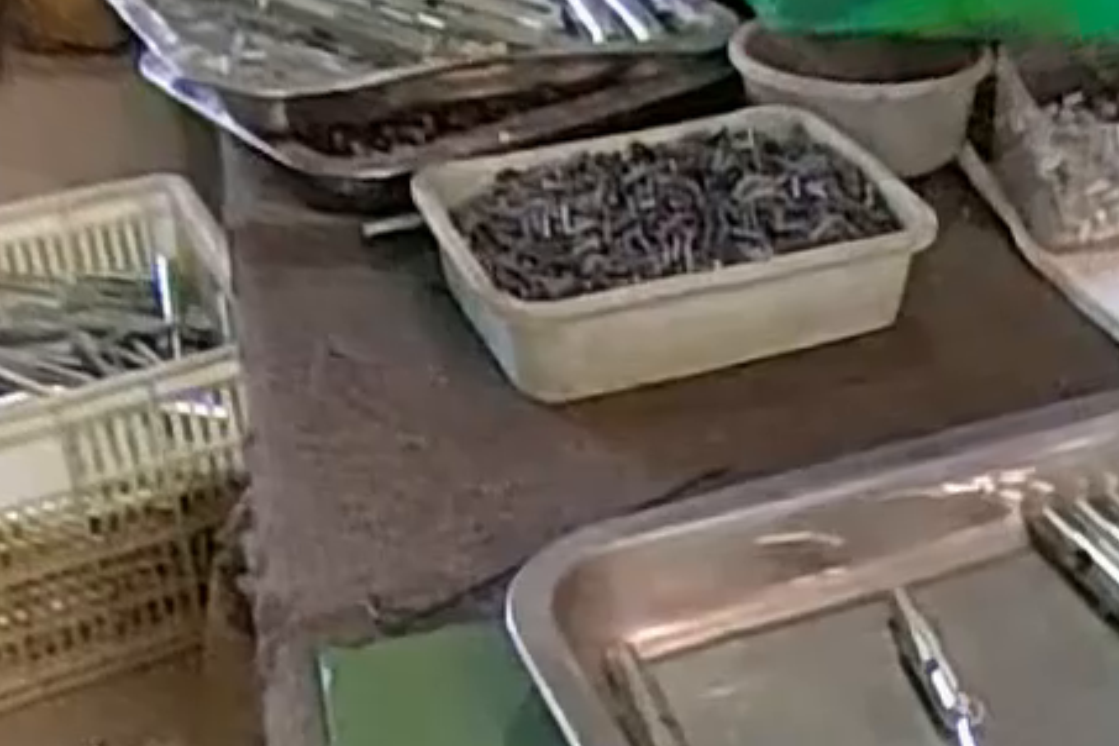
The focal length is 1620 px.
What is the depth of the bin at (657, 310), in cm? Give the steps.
Edge pixels: (451, 294), (932, 208)
Actual size: about 19.3 cm
Size in the image = sqrt((932 - 451)^2 + (294 - 208)^2) = 489 px
Depth = focal length * actual size / size in the image = 1620 * 19.3 / 489 = 63.9 cm
